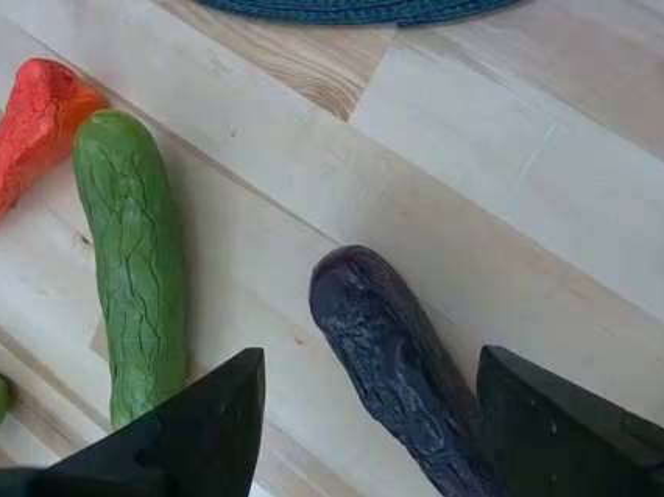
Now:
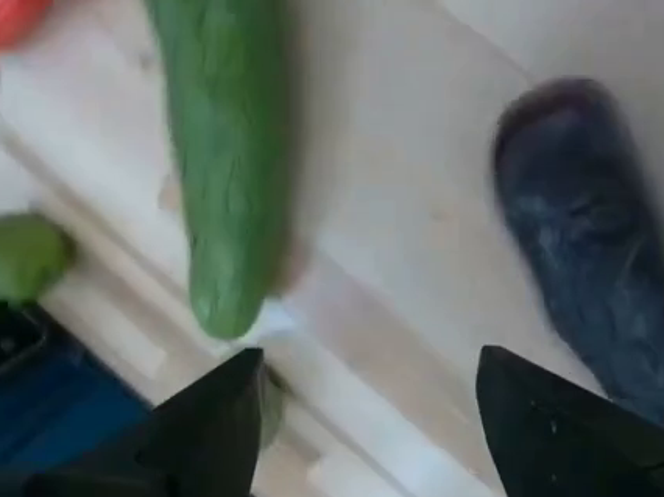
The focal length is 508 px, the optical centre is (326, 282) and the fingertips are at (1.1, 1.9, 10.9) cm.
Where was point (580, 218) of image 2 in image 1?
[361, 330]
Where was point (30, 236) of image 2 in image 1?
out of view
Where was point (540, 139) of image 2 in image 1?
[329, 282]
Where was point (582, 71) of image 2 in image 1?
[362, 242]
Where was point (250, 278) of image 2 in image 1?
[158, 395]
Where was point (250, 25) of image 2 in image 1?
[156, 219]
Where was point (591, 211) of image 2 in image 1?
[366, 324]
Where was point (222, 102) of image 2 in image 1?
[135, 268]
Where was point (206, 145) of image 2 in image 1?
[124, 297]
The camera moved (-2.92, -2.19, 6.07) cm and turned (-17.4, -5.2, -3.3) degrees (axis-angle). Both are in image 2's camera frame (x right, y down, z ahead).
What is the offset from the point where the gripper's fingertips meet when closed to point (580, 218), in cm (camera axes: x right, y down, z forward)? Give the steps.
Match in image 1: (361, 330)
Lens distortion: small
Corrected for the turn = (361, 330) rotated by (17.4, 5.2, 3.3) degrees = (411, 177)
Parallax in x = 411 - 580 = -169 px
Pixels from centre = 411 - 326 = 85 px
Depth = (focal length × move right - pixels from centre × move ahead) / parallax = (508 × (-2.92) - 85 × 6.07) / (-169) = (-1483.36 - 515.95) / (-169) = -1999.31 / (-169) = 11.8 cm
Right of the camera = (x - centre x) × depth / focal length = (580 - 326) × 11.8 / 508 = 5.9 cm
Down from the camera = (y - centre y) × depth / focal length = (218 - 282) × 11.8 / 508 = -1.5 cm
From the fingertips = (right, down, depth) - fingertips = (5.9, -1.5, 11.8) - (1.1, 1.9, 10.9) = (4.8, -3.4, 0.9) cm
Between the fingers? no
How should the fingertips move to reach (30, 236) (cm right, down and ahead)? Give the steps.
Match in image 1: out of view, so can't triangulate
Depth by eye ≈ 26.3 cm
Right of the camera ≈ -15.5 cm
Down from the camera ≈ -2.4 cm
From the fingertips = (right, down, depth) - fingertips = (-15.5, -2.4, 26.3) - (1.1, 1.9, 10.9) = (-16.6, -4.3, 15.4) cm
Between the fingers? no
